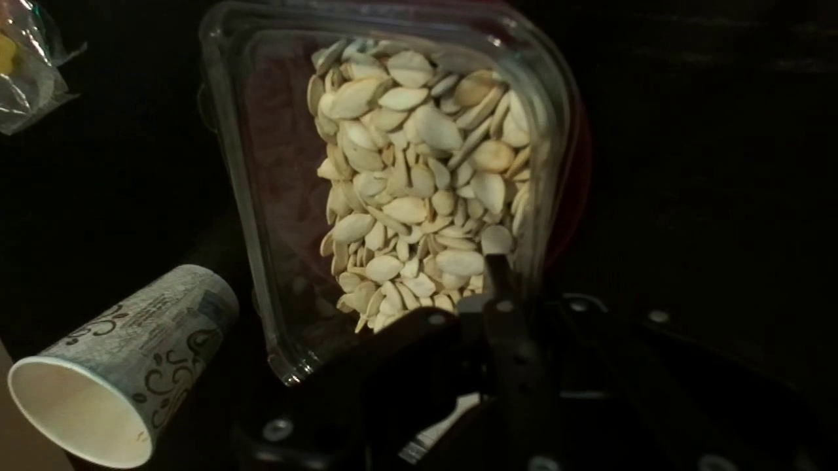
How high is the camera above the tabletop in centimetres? 24.5 cm
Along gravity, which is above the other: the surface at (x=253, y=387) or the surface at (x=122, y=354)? the surface at (x=122, y=354)
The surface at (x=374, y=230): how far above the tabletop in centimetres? 8.3 cm
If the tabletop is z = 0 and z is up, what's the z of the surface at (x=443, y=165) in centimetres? 8.4 cm
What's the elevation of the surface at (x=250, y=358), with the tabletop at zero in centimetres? 0.0 cm
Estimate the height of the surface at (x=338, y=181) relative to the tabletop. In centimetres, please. 7.9 cm
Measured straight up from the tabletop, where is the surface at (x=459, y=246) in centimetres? 8.8 cm
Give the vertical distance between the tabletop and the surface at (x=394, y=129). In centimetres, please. 8.3 cm
